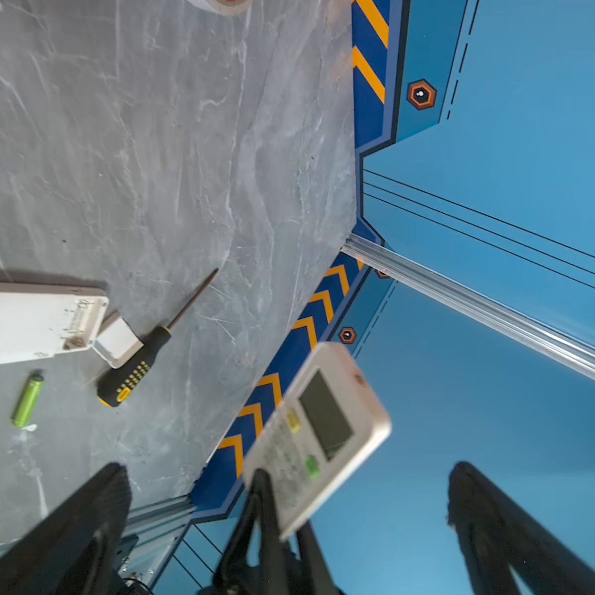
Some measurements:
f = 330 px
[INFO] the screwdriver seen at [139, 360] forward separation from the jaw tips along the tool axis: 9 inches.
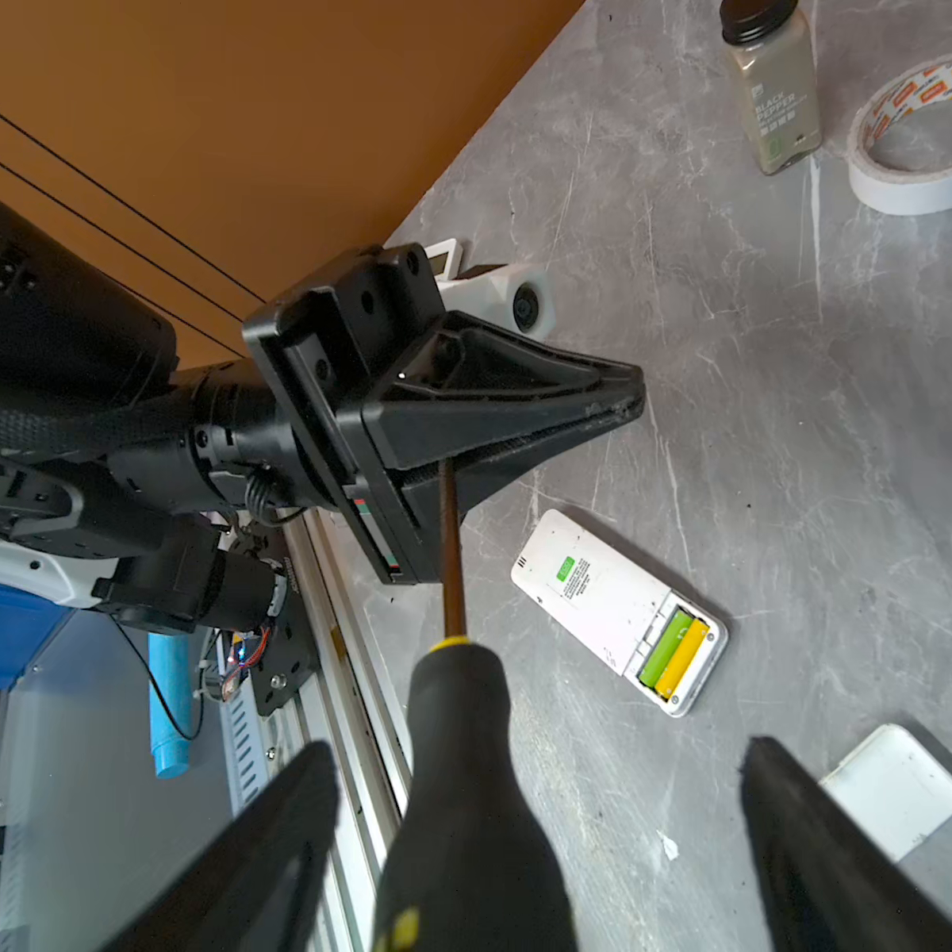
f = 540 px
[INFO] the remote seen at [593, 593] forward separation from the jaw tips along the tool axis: 8 inches.
